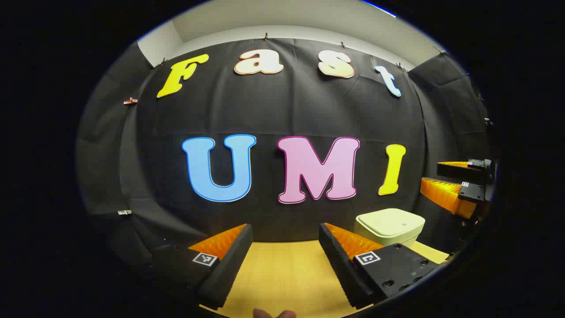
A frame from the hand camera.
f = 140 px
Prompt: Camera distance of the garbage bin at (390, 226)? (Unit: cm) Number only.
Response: 29.4

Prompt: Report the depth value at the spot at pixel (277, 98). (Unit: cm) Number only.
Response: 53.1

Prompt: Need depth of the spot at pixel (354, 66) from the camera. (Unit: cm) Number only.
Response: 54.0

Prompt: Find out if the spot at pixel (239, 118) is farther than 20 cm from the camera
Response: yes

